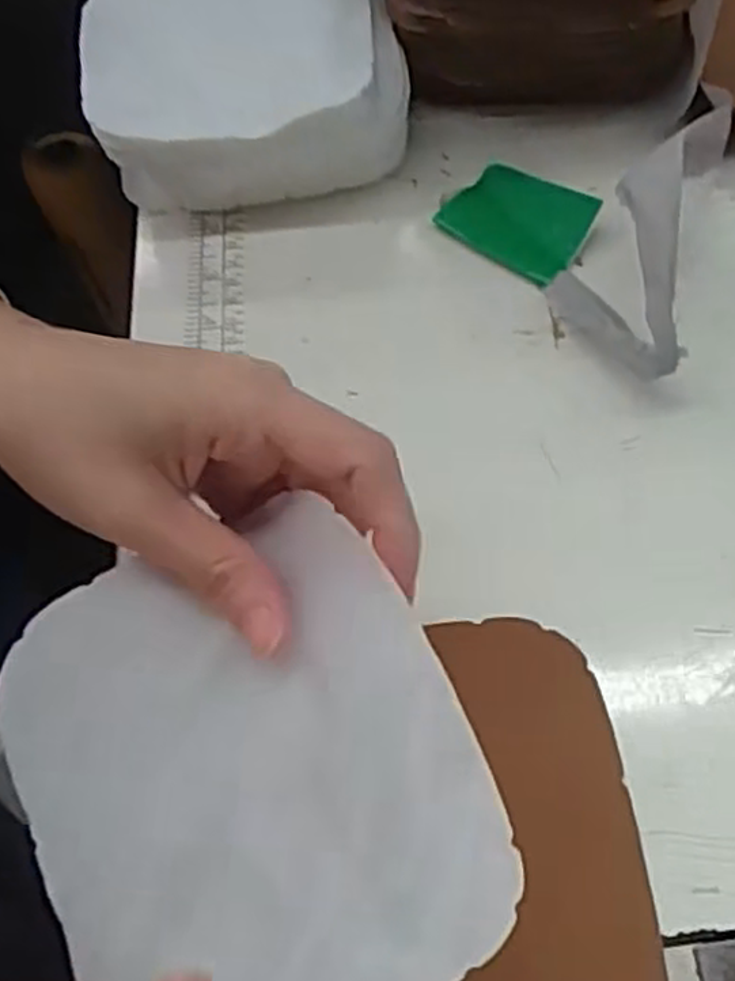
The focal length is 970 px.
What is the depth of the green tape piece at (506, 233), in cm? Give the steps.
Endpoints: (442, 201), (567, 269)
Actual size: about 5.8 cm
Apparent size = sqrt((567 - 442)^2 + (269 - 201)^2) = 142 px
Depth = focal length * actual size / apparent size = 970 * 5.8 / 142 = 39.6 cm
